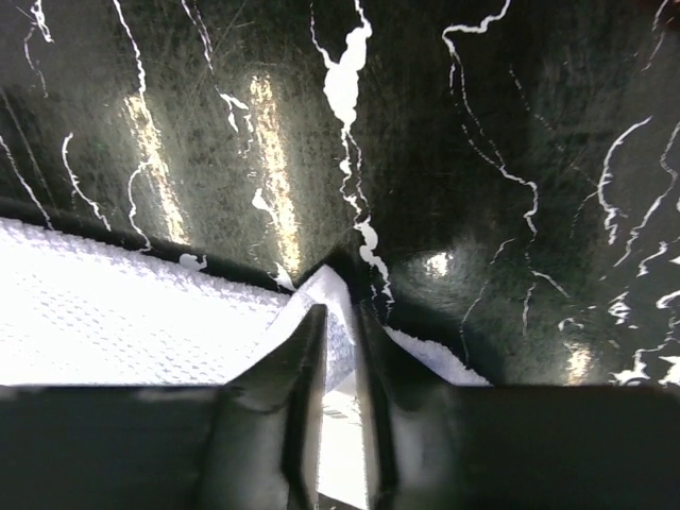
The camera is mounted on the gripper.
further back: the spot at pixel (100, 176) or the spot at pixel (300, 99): the spot at pixel (100, 176)
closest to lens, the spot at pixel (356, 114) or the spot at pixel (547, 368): the spot at pixel (356, 114)
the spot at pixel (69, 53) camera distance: 0.14 m
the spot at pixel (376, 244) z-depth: 0.15 m
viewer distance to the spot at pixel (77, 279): 0.17 m
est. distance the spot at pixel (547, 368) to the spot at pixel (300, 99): 0.14 m
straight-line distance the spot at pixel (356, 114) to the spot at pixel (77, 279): 0.14 m
